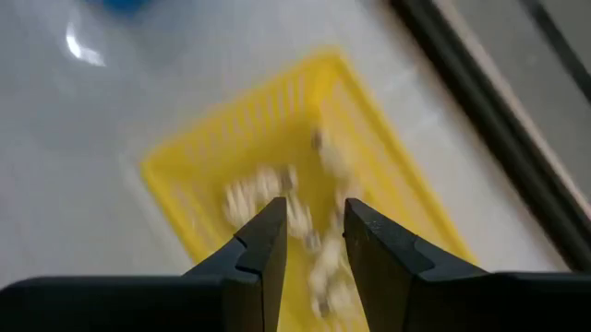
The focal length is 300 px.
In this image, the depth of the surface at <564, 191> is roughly 20.5 cm.
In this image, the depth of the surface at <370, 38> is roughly 21.5 cm.
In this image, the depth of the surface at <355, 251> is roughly 9.3 cm.
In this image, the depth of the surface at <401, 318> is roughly 6.6 cm.
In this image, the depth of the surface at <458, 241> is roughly 15.0 cm.
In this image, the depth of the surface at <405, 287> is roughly 6.4 cm.
